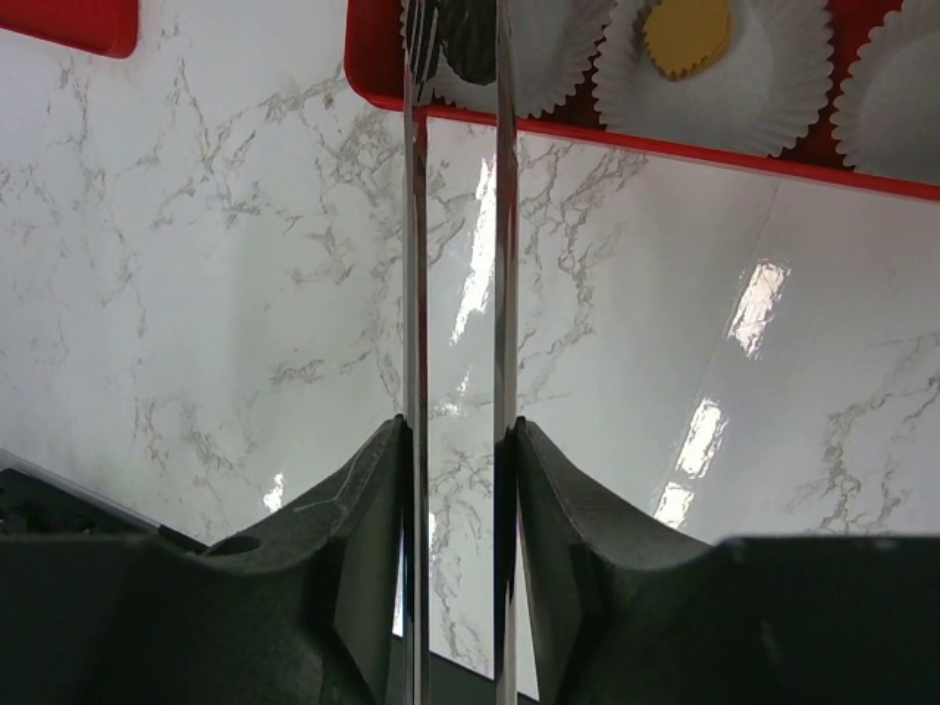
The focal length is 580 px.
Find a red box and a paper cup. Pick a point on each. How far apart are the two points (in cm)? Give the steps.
Red box: at (373, 40), depth ≈ 20.8 cm
Paper cup: at (752, 103), depth ≈ 20.6 cm
Difference across the image ≈ 14.0 cm
Depth difference = 20.8 − 20.6 = 0.2 cm
Distance = √(difference across the image² + depth difference²) = √(14.0² + 0.2²) = 14.0 cm
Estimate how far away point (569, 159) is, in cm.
24.5
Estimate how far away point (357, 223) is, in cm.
28.5
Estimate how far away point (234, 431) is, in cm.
35.2
